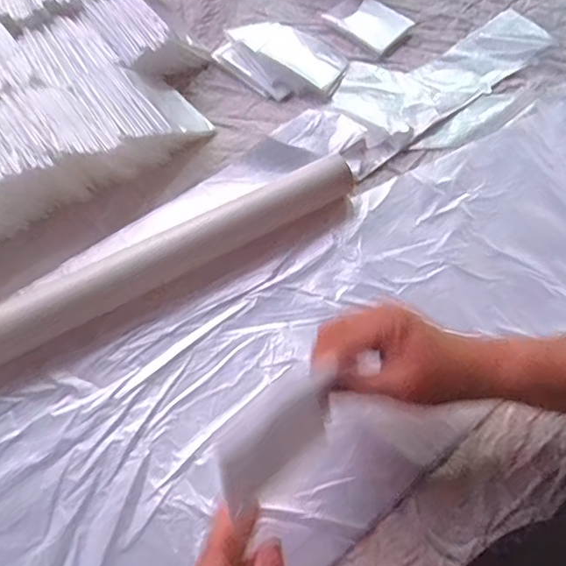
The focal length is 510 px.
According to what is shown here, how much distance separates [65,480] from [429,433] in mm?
259

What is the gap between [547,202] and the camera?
464 millimetres

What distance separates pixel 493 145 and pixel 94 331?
40.3 centimetres

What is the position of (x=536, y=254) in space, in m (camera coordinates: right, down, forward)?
(0.226, -0.026, 0.444)

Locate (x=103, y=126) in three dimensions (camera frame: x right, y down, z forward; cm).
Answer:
(-15.2, -13.4, 43.8)

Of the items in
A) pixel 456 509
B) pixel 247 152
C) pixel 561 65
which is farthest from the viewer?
pixel 561 65

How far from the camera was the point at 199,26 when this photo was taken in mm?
564

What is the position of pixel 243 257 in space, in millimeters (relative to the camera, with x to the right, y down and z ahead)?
(-34, -23, 445)

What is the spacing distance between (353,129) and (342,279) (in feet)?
0.495

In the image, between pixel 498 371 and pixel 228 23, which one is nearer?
pixel 498 371

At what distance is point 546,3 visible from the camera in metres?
0.583

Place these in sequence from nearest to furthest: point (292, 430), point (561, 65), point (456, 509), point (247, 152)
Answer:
point (292, 430) < point (456, 509) < point (247, 152) < point (561, 65)

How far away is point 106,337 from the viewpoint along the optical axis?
410mm

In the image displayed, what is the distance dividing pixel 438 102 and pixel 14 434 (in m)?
0.474

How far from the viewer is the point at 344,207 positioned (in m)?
0.464

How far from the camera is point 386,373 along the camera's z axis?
0.319 m

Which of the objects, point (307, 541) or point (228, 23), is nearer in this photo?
point (307, 541)

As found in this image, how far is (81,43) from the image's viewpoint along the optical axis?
0.488 meters

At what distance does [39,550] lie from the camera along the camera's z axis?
1.151 feet

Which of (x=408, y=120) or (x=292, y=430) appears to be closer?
(x=292, y=430)

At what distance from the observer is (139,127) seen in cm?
44.8

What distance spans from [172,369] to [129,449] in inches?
2.48

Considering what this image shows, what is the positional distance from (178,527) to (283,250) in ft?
0.736
